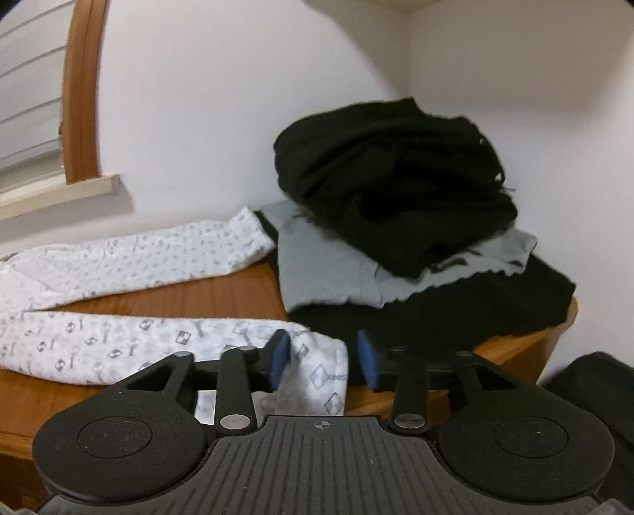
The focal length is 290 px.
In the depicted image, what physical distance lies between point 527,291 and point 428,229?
13.0 cm

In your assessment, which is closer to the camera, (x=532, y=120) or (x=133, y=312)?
(x=133, y=312)

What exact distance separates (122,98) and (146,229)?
0.781 feet

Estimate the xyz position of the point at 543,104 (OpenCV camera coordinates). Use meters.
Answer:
(0.283, -0.202, 0.268)

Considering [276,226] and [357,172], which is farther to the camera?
[276,226]

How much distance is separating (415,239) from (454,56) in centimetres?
37.6

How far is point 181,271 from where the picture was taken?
322mm

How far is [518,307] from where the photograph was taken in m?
0.24

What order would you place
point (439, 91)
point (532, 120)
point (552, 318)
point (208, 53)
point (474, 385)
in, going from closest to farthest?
point (474, 385) < point (552, 318) < point (532, 120) < point (208, 53) < point (439, 91)

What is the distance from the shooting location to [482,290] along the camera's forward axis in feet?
0.85

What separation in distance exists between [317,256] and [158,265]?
8.21 inches

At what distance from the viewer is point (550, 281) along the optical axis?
0.28 metres

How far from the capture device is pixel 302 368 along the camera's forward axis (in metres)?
0.14

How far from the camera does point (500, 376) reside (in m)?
0.07

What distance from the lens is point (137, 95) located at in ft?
1.20

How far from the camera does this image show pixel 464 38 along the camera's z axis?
0.35 meters

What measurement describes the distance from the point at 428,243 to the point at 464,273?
0.179ft

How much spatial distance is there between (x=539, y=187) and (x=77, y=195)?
691mm

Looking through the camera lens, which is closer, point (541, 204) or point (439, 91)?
point (541, 204)

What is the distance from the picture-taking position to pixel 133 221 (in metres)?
0.45

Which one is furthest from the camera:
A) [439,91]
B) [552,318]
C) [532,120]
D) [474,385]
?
[439,91]

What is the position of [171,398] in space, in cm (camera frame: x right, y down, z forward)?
(-3.7, 3.3, 6.0)

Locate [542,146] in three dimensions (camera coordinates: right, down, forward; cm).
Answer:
(28.3, -14.9, 29.1)
